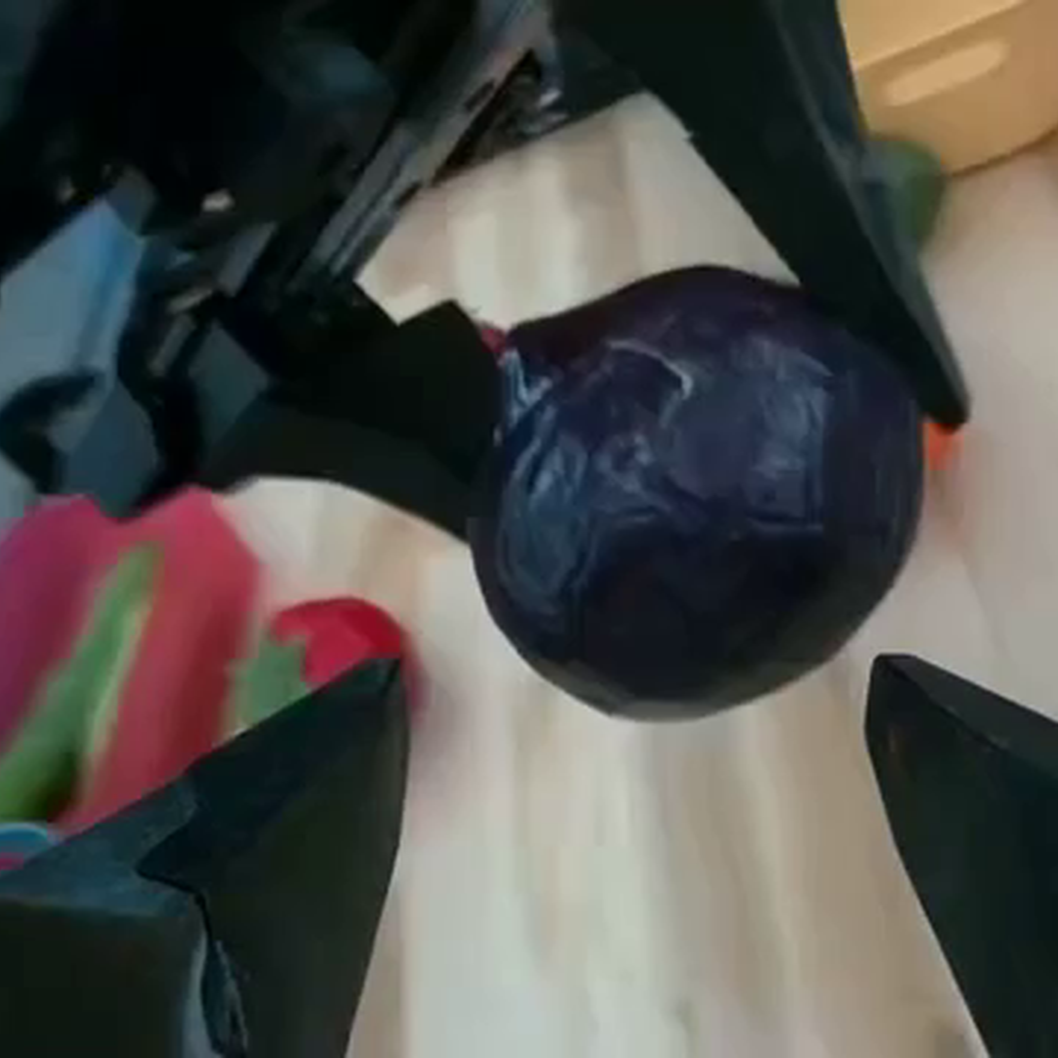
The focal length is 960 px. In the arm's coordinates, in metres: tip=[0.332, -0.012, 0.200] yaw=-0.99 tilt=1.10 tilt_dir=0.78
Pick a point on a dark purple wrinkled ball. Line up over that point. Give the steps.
Dark purple wrinkled ball: pixel (695, 524)
Spot straight below the gripper: below the picture
Gap right in the picture: about 0.012 m
Gap up in the picture: about 0.013 m
Picture right, in the arm's axes = (cos(yaw), sin(yaw)) = (cos(-0.99), sin(-0.99)) = (0.549, -0.836)
Picture up, in the arm's axes = (-sin(yaw), cos(yaw)) = (0.836, 0.549)
Move = gap right * picture right + gap up * picture up = 0.012 * (0.549, -0.836) + 0.013 * (0.836, 0.549) = (0.017, -0.003) m
Target = tip + move = (0.332, -0.012) + (0.017, -0.003) = (0.349, -0.015) m
Distance to move = sqrt(0.017^2 + (-0.003)^2) = 0.017 m
Lined up already (within 0.02 m)? 0.017 < 0.02, so yes
